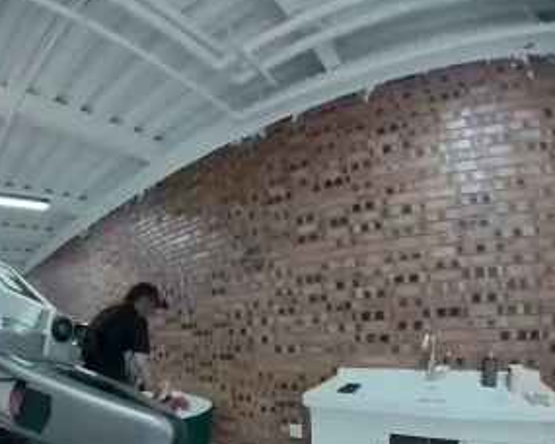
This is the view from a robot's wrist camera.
What distance is the cabinet at (x=347, y=443) from the camera at?
A. 0.55 m
B. 0.94 m
C. 0.32 m
B
What distance is the spot at pixel (x=47, y=100) from the camera at?
A. 3.71 m
B. 2.01 m
B
What distance is the spot at pixel (x=133, y=248) from the camera at?
A. 1.74 m
B. 4.28 m
C. 6.72 m
D. 2.73 m
D
What distance is the spot at pixel (x=168, y=289) from the camera at?
A. 3.29 m
B. 4.63 m
C. 6.51 m
D. 2.34 m
D
